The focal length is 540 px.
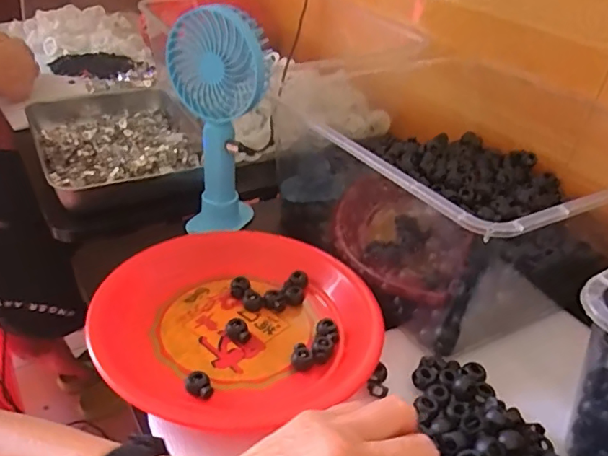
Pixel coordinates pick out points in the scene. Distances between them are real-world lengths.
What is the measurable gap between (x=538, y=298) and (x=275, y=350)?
0.714ft

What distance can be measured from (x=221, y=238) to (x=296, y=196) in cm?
11.2

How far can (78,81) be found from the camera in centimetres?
83.8

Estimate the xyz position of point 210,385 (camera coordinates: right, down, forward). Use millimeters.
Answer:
(-68, 113, 381)

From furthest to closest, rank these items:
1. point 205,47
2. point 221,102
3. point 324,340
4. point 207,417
point 221,102 > point 205,47 > point 324,340 > point 207,417

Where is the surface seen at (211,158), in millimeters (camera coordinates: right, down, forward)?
(-94, -71, 540)

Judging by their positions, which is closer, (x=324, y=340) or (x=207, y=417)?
(x=207, y=417)

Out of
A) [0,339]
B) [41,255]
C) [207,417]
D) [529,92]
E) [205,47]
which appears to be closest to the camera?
[207,417]

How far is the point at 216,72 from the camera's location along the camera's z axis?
490 millimetres

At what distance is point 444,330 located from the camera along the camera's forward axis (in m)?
0.436

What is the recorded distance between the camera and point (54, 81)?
2.704 ft

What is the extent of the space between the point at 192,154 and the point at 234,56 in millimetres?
227

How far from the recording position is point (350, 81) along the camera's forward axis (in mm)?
775

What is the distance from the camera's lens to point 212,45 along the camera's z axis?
1.536ft

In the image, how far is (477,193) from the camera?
1.663 feet

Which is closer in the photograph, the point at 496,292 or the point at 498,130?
the point at 496,292

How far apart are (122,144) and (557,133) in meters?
0.516

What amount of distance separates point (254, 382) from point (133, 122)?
0.480 meters

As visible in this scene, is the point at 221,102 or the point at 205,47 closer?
the point at 205,47

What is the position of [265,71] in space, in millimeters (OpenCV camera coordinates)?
(-35, -136, 470)

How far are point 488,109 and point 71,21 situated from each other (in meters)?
0.772

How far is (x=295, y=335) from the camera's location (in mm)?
446

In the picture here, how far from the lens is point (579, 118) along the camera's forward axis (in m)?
0.592
